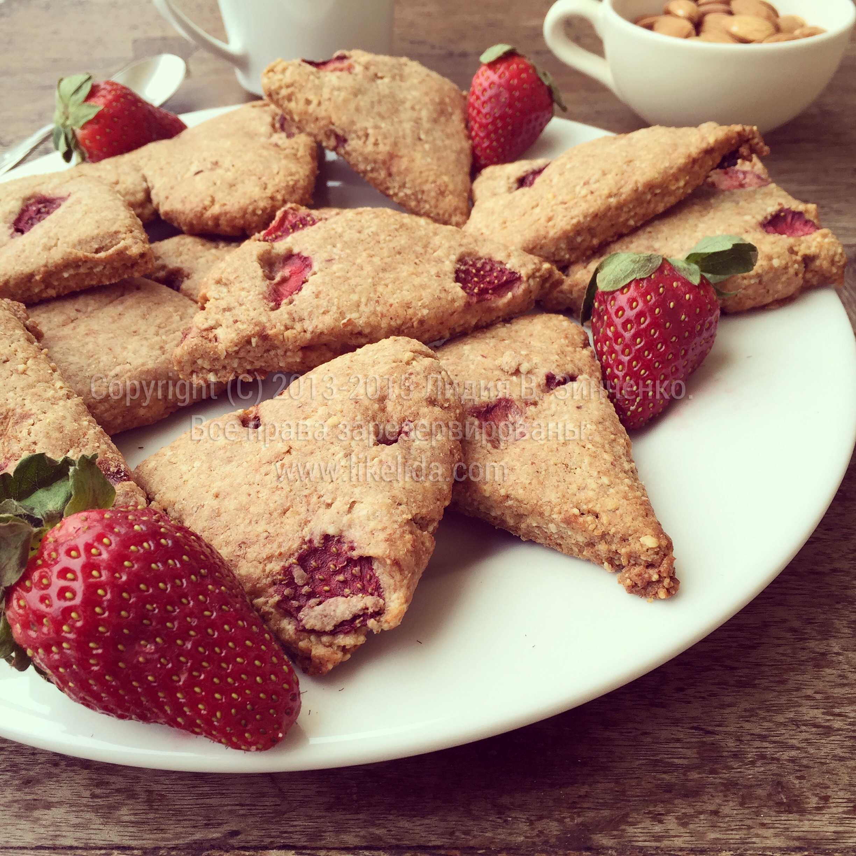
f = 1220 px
Give me the longest visible dimension of the whole strawberry @ (658, 320). Roughly is fine.
Roughly 2 inches
Measure the triangular scone @ (350, 292) for me, longest side. Roughly is fine.
Roughly 4 inches
Work out how far the triangular scone @ (350, 292) is from the whole strawberry @ (658, 320). Roughly is fine.
Roughly 3 inches
Is the whole strawberry @ (658, 320)'s width under 0.5 inches? (Y/N)
N
